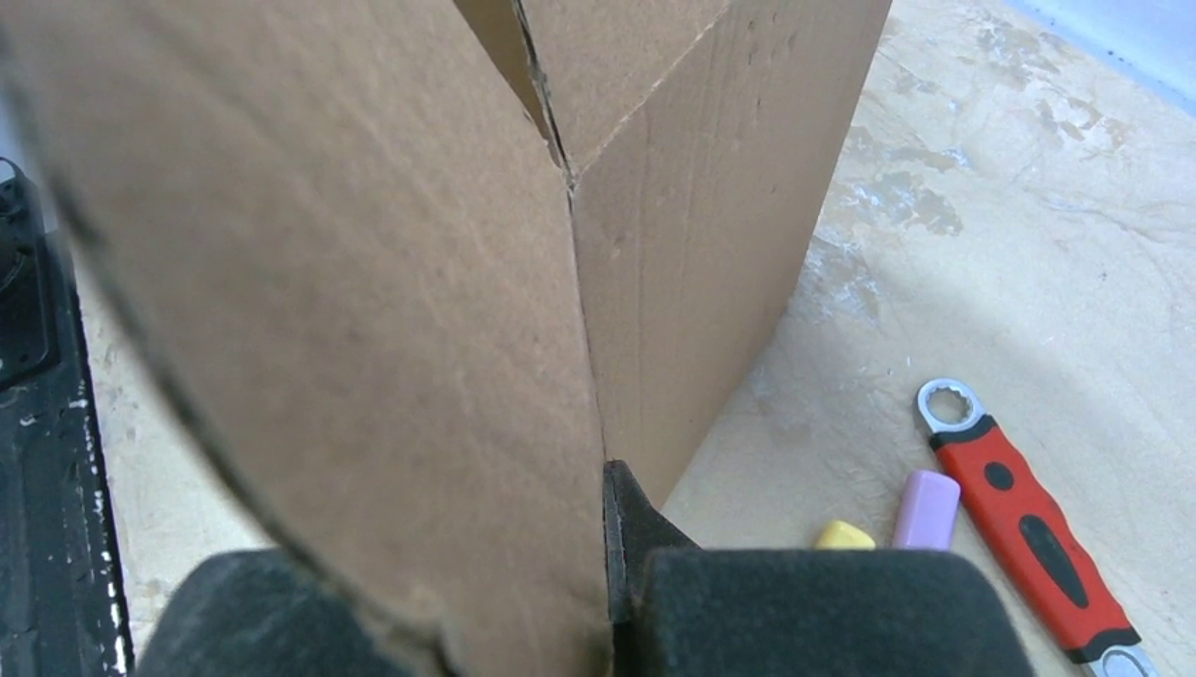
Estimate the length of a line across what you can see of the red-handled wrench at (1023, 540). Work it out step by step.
Real size ≈ 3.7 cm
Opposite edges: (997, 557), (1064, 515)
Apparent size = sqrt((1064 - 997)^2 + (557 - 515)^2) = 79 px
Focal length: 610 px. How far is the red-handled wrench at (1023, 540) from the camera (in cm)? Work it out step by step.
Depth = focal length * real size / apparent size = 610 * 3.7 / 79 = 28.6 cm
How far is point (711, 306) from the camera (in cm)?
21.8
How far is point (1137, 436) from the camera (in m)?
0.305
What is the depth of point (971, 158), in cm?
39.8
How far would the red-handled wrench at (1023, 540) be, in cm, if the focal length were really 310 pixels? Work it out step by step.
Depth = focal length * real size / apparent size = 310 * 3.7 / 79 = 14.5 cm
